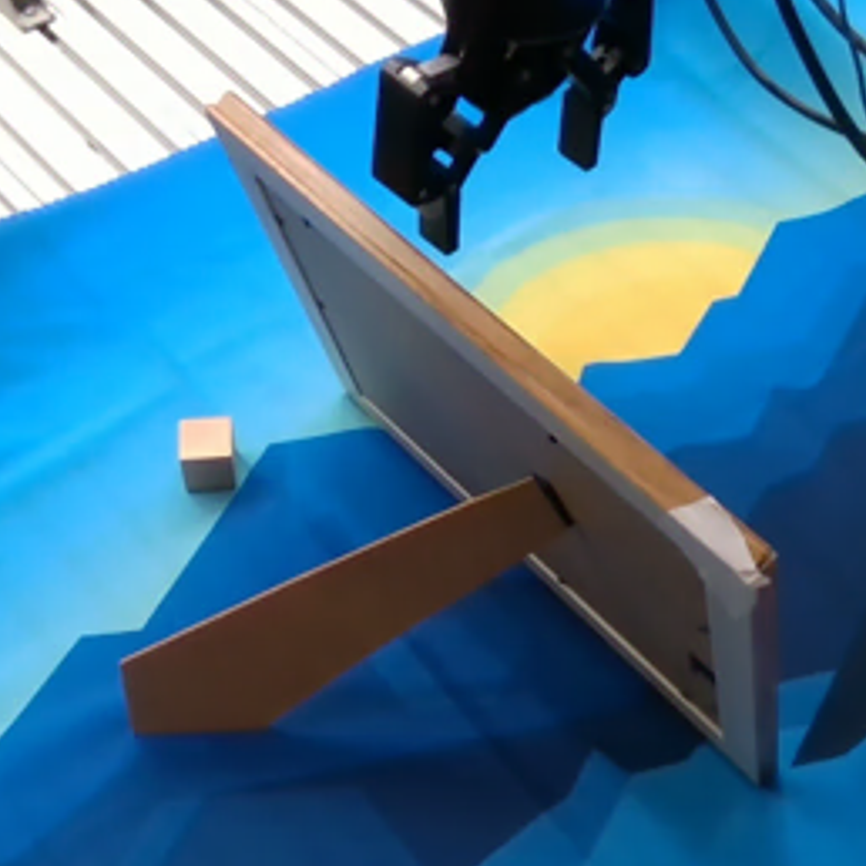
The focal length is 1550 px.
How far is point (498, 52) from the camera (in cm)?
65.3
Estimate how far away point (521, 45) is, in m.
0.661
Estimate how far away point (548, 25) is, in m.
0.629
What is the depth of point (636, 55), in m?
0.720
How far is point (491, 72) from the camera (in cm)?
65.8
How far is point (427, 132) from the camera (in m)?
0.652
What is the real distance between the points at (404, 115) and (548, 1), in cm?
7.7
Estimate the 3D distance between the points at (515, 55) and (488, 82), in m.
0.016
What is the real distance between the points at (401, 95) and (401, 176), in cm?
3.8
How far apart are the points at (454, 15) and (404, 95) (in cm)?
3.9
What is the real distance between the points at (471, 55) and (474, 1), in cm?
2.4
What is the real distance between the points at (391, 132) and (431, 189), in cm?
3.7
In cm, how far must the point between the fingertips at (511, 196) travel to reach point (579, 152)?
4.3
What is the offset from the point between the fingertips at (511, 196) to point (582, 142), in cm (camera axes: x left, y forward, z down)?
-3.4, 0.7, -2.7
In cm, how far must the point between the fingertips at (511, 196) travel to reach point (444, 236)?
5.0
